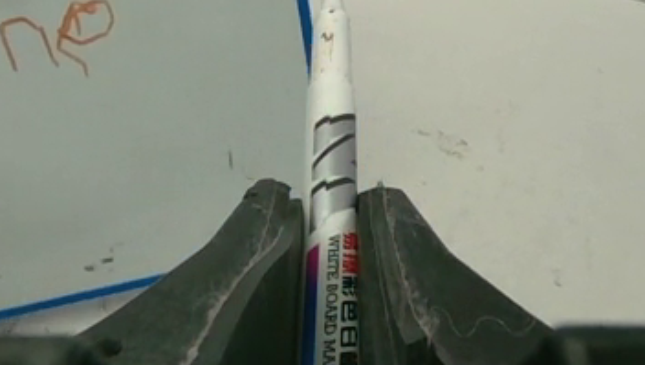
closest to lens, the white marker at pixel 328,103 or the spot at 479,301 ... The spot at 479,301
